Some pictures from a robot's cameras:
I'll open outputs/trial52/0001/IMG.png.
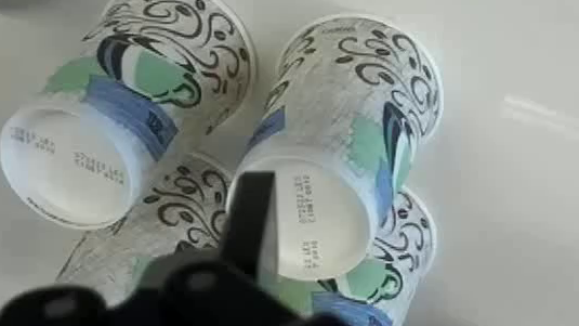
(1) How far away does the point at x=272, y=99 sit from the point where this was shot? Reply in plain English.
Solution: Looking through the camera, the point at x=272, y=99 is about 34.7 cm away.
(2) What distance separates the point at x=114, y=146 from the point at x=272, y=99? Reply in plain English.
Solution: Straight-line distance, the point at x=114, y=146 to the point at x=272, y=99: 7.0 cm.
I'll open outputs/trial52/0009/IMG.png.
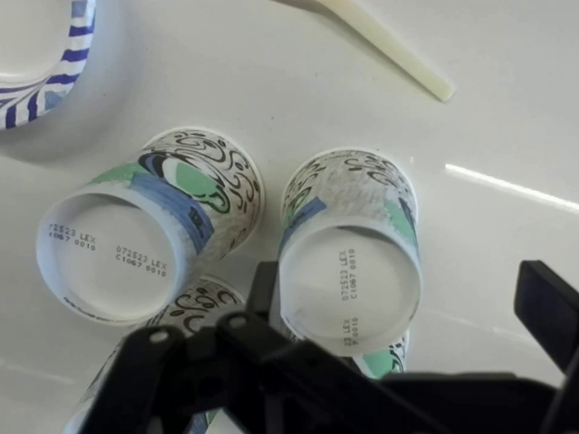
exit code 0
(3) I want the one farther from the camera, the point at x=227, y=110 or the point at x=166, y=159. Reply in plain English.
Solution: Of the point at x=227, y=110 and the point at x=166, y=159, the one sitting further away is the point at x=227, y=110.
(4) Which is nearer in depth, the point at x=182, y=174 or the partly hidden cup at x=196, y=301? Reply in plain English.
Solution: The nearer to the camera, of the point at x=182, y=174 and the partly hidden cup at x=196, y=301, is the point at x=182, y=174.
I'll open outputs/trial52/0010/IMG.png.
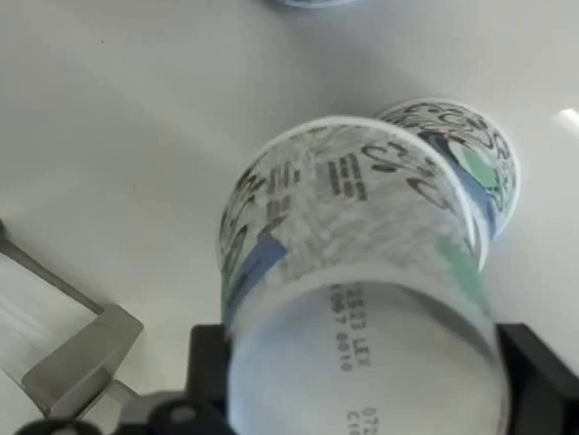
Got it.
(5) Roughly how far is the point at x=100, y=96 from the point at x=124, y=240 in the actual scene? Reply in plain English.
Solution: The distance of the point at x=100, y=96 from the point at x=124, y=240 is about 8.9 cm.
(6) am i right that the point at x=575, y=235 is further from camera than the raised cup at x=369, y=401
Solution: Yes
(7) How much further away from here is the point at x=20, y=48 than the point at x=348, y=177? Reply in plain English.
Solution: Behind the point at x=348, y=177, at a greater camera distance, sits the point at x=20, y=48, by 25.7 cm.
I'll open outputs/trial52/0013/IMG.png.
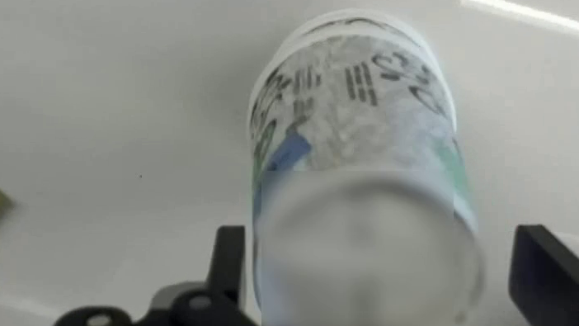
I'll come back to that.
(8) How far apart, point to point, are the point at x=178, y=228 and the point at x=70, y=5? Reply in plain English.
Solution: Taking depth into account, the point at x=178, y=228 and the point at x=70, y=5 are 13.2 cm apart.
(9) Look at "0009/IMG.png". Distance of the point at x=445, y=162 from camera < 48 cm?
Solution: Yes
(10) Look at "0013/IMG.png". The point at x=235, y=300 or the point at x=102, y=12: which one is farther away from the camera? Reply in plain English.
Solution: Given the point at x=235, y=300 and the point at x=102, y=12, the farther one from the lens is the point at x=102, y=12.
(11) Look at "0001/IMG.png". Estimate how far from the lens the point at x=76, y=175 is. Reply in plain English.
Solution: The point at x=76, y=175 has a depth from the camera of 33.6 cm.
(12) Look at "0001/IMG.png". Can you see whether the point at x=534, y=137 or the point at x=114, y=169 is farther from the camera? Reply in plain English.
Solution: Out of the point at x=534, y=137 and the point at x=114, y=169, the one further from the camera is the point at x=534, y=137.
